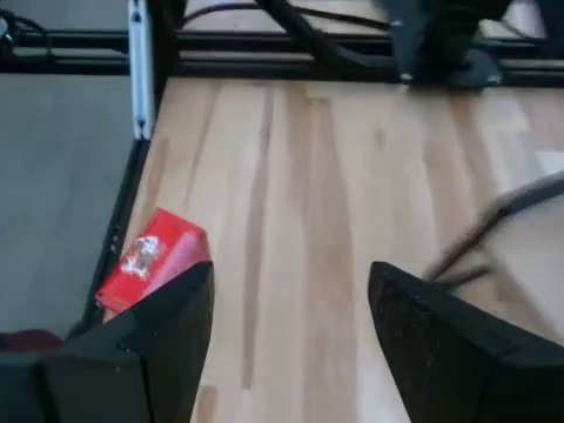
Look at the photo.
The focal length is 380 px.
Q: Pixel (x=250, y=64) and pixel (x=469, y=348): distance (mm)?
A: 512 millimetres
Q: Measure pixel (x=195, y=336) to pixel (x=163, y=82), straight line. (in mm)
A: 499 millimetres
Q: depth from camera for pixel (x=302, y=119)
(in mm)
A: 489 millimetres
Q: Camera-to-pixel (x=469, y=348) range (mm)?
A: 65 millimetres
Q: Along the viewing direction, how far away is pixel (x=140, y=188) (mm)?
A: 432 millimetres
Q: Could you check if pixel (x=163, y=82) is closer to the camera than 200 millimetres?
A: No
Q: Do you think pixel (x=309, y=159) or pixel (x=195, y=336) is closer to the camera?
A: Pixel (x=195, y=336)
